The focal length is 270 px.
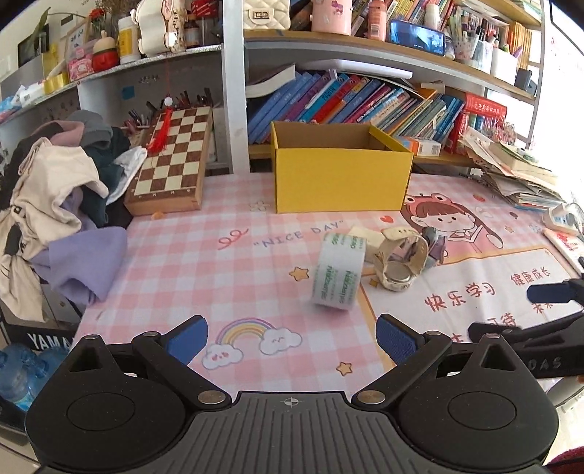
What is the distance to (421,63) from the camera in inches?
22.27

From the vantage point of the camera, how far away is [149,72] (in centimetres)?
63.4

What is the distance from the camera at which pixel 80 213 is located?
0.361 m

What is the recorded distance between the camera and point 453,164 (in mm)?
665

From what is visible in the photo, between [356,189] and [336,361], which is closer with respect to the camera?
[336,361]

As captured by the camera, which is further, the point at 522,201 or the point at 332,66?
the point at 522,201

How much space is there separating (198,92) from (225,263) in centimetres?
63.9

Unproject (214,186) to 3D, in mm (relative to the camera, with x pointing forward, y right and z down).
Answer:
(554, -168, -140)

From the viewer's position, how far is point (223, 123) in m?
0.593

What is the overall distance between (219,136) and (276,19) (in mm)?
321

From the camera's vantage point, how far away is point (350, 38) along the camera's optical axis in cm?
44.6

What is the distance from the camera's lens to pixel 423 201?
20.85 inches

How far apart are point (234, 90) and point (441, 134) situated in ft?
1.982

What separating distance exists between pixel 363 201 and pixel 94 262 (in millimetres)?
441

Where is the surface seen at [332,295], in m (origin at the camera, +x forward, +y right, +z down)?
(0.269, 0.040, 0.044)

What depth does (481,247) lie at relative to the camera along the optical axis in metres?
0.407

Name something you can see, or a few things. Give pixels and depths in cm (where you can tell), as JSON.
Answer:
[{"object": "pale cream block", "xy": [367, 239]}, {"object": "smooth pink checked mat", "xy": [204, 270], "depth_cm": 35.6}]
